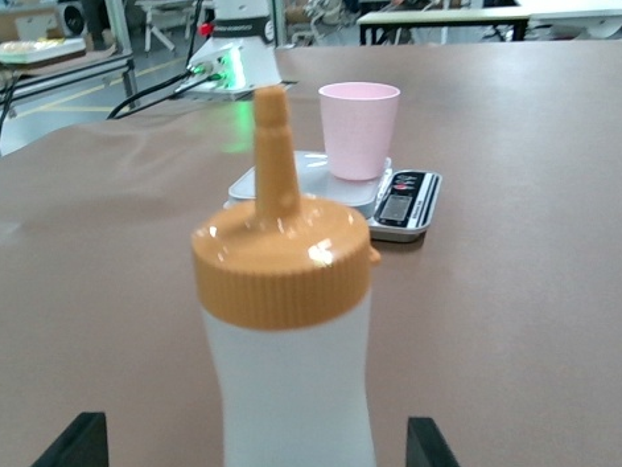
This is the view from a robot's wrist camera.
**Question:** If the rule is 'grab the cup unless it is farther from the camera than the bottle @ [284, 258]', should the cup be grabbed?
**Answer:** no

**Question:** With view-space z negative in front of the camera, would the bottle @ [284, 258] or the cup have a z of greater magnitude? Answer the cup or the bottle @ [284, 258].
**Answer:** the cup

